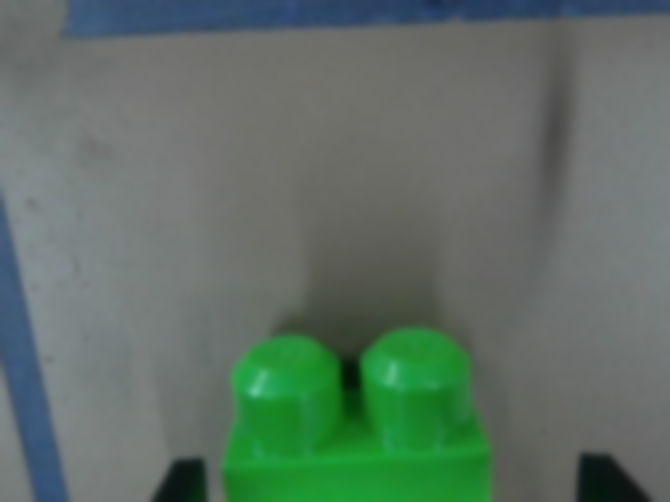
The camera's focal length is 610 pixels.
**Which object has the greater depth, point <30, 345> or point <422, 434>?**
point <30, 345>

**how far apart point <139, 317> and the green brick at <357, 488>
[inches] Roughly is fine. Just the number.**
3

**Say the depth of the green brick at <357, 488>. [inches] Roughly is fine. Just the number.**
6

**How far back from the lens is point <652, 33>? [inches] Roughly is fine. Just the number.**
5

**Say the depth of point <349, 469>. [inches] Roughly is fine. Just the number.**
6

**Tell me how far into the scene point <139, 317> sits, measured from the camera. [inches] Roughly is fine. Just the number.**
6

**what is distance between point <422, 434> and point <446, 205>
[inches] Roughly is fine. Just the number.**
2

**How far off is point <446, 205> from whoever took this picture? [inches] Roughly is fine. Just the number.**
6

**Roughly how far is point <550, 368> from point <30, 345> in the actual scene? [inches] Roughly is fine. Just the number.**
6

